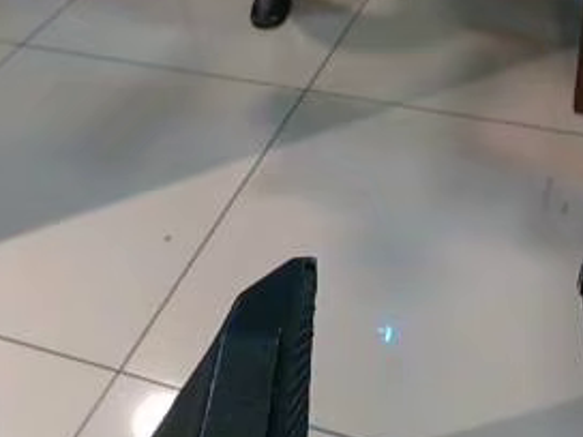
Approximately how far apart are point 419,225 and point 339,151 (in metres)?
0.18

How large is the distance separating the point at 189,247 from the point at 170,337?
13.3 centimetres

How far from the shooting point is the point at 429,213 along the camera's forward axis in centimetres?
108.0

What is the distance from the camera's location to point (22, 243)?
3.709 ft

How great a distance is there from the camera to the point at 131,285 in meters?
1.06

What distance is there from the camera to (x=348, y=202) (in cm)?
111.1

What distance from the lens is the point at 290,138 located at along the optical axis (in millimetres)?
1210

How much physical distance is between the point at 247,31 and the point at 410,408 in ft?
2.39

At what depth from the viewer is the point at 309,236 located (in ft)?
3.54

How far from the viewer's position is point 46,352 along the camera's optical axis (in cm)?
101.3

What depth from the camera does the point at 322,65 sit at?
1.31 metres

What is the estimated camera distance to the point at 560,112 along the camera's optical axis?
46.52 inches

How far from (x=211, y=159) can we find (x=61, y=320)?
297 mm

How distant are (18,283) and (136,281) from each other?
14.5 centimetres

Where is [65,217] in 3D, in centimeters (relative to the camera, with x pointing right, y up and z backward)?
(-29.0, 0.3, -115.5)

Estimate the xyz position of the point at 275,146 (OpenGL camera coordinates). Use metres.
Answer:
(-0.021, 0.099, -1.199)

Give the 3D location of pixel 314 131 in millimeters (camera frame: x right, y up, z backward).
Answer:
(32, 121, -1211)
